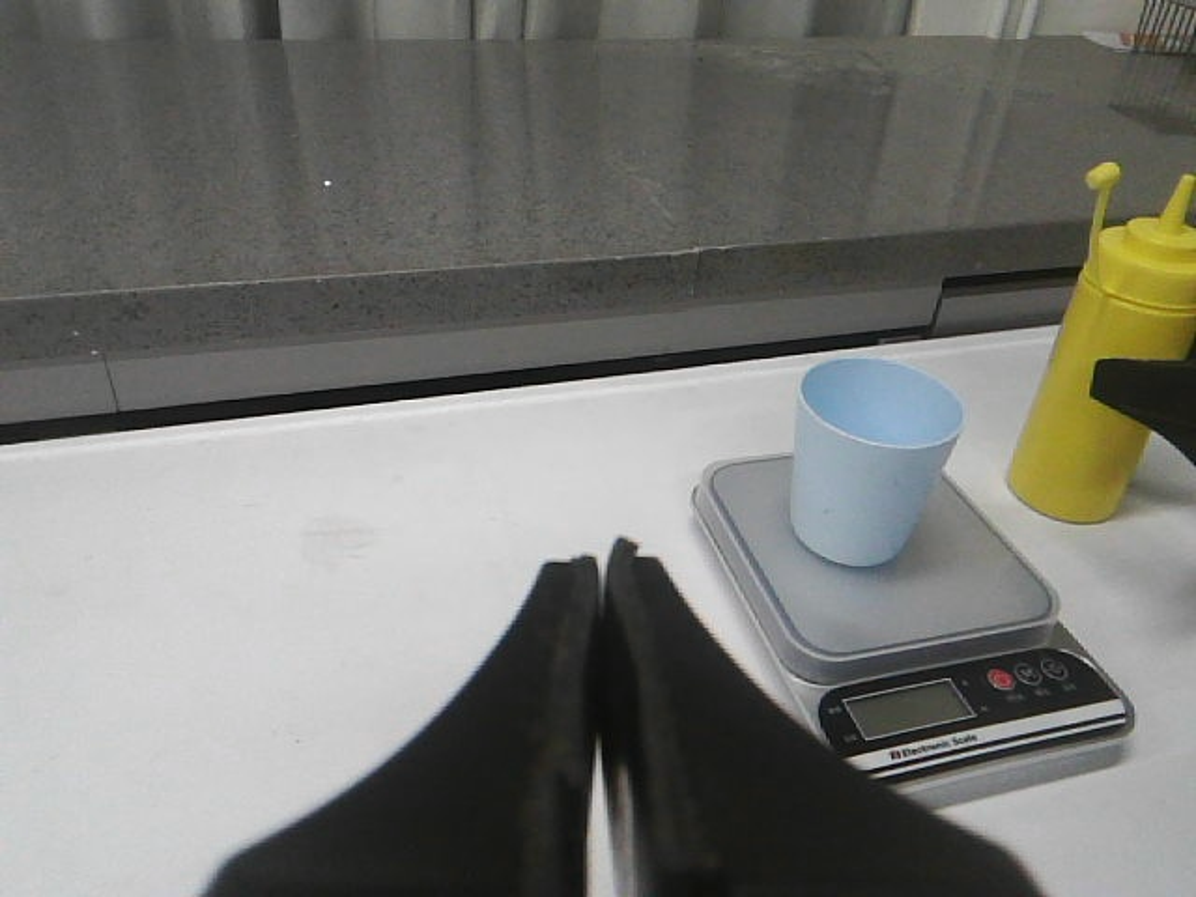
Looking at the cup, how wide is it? about 65 mm
